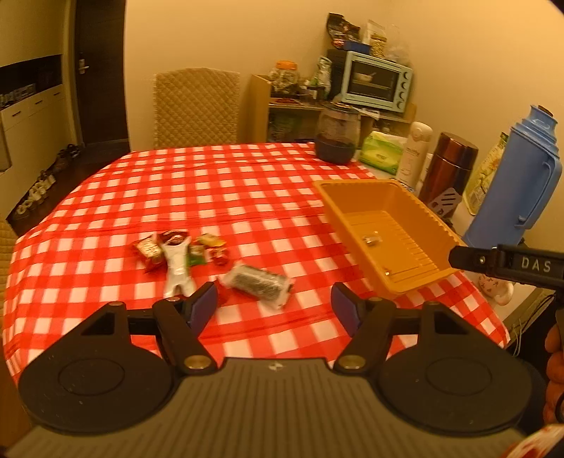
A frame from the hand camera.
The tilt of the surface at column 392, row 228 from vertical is 87°.
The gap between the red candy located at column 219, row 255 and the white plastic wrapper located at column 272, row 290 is 2.1 cm.
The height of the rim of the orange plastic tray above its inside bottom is 6.4 cm.
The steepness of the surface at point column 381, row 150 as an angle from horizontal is 63°.
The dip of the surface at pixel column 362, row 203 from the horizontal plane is 75°.
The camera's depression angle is 38°.
